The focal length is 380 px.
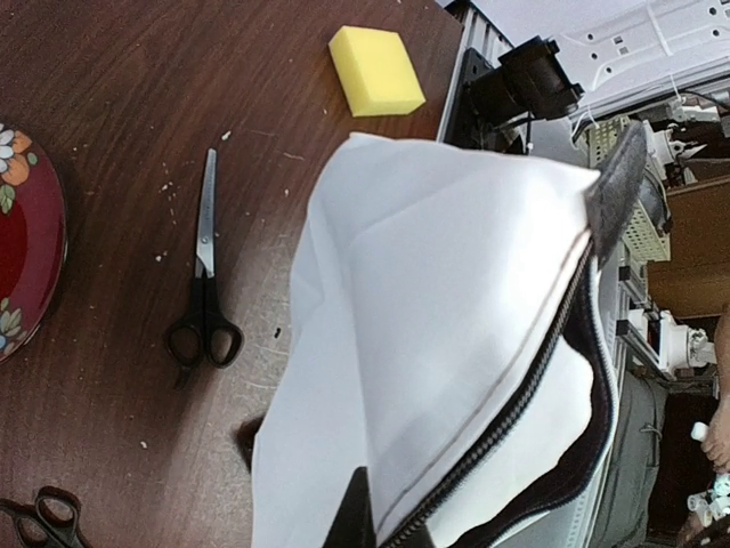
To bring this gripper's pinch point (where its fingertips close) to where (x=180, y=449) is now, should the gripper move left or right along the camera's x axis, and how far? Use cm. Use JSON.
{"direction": "left", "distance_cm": 12.9}

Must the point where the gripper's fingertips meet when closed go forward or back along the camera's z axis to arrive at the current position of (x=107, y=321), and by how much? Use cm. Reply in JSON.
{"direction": "forward", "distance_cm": 10.7}

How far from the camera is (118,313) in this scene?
20.4 cm

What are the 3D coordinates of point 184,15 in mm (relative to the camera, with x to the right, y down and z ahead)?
(-159, -225, 238)

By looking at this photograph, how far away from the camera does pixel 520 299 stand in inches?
3.15

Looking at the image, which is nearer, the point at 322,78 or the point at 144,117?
the point at 144,117

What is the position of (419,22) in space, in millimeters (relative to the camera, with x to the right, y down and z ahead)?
(55, -330, 403)

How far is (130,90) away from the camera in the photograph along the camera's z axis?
215 millimetres

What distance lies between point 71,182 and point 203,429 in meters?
0.19

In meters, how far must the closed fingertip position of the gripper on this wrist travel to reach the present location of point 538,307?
0.06

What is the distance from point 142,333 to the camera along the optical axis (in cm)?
21.2

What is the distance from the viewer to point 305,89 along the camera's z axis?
30.0 cm

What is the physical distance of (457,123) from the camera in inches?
15.60

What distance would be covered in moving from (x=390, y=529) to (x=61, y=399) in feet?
0.74

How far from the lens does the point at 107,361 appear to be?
196 millimetres

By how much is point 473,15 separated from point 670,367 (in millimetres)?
882

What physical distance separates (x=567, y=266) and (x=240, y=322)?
222 mm

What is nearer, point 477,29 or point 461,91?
point 461,91

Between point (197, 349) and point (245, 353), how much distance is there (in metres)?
0.03

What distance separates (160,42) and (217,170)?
12.3cm

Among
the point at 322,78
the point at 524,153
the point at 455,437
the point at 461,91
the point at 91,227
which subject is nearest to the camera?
the point at 455,437

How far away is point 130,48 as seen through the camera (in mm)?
213

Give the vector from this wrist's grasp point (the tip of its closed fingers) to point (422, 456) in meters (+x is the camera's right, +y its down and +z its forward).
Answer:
(0.009, -0.017, -0.019)

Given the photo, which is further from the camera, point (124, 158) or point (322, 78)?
point (322, 78)

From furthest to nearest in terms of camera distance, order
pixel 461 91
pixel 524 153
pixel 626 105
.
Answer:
pixel 626 105 > pixel 524 153 > pixel 461 91

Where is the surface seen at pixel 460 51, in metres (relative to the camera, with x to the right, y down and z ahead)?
(0.114, -0.314, 0.444)

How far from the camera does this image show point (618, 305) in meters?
0.64
